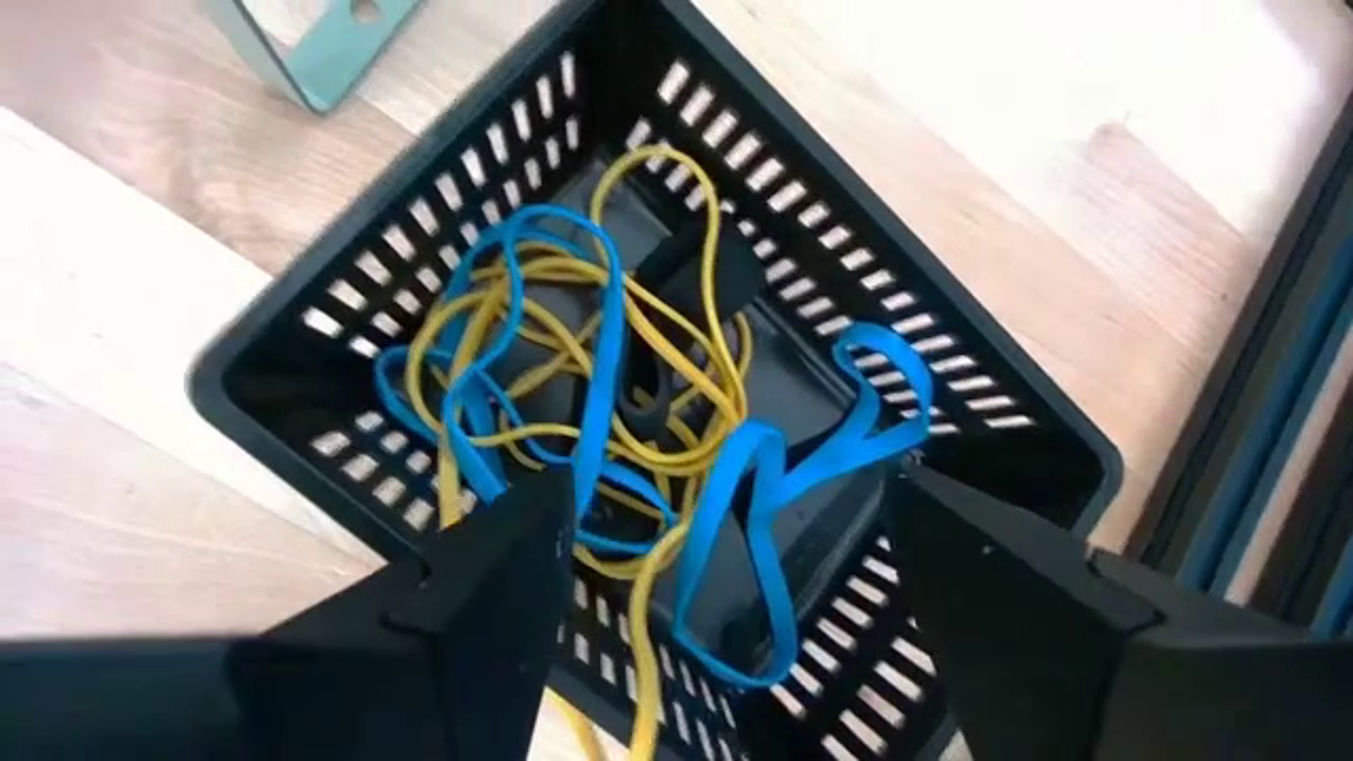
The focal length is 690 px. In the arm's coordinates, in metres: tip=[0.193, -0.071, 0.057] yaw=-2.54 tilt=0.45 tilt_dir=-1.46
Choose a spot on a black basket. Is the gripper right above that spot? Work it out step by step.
Black basket: at (622, 75)
Going straight down, the gripper lands at: (668, 463)
Error right in the image ≈ -0.014 m
Error up in the image ≈ 0.085 m
Image right, in the arm's axes = (cos(yaw), sin(yaw)) = (cos(-2.54), sin(-2.54)) = (-0.824, -0.566)
Image up, in the arm's axes = (-sin(yaw), cos(yaw)) = (0.566, -0.824)
Move = error right × image right + error up × image up = -0.014 × (-0.824, -0.566) + 0.085 × (0.566, -0.824) = (0.060, -0.062) m
New position = tip + move = (0.193, -0.071) + (0.060, -0.062) = (0.253, -0.133) m
Distance to move = √(0.060² + (-0.062)²) = 0.086 m
Lined up (within 0.02 m)? 0.086 ≥ 0.02, so no
